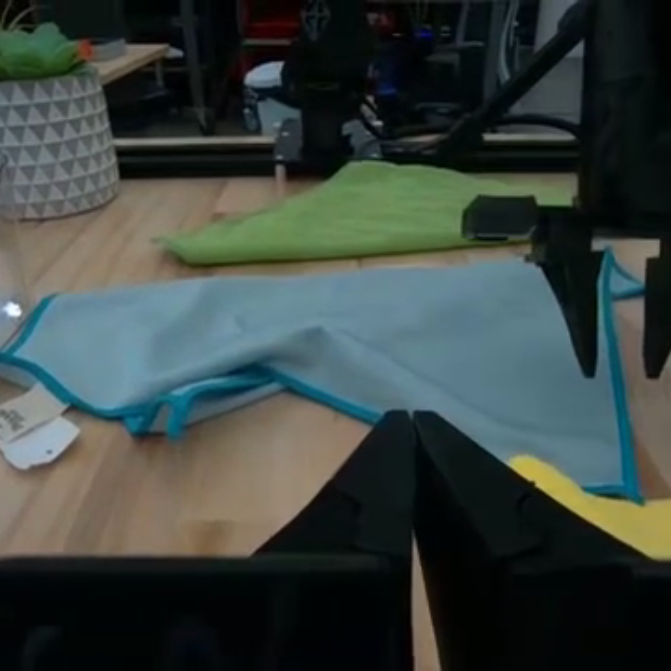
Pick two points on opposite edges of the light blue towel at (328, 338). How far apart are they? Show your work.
Actual size ≈ 39.7 cm
Edges: (44, 302), (621, 376)
Apparent size = √((621 − 44)² + (376 − 302)²) = 582 px
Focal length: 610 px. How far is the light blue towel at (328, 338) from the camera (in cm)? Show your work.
Depth = focal length × actual size / apparent size = 610 × 39.7 / 582 = 41.6 cm
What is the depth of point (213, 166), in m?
0.728
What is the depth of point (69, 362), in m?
0.374
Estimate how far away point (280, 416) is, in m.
0.337
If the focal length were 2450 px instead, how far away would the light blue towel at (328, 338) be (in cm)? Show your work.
Depth = focal length × actual size / apparent size = 2450 × 39.7 / 582 = 167.1 cm
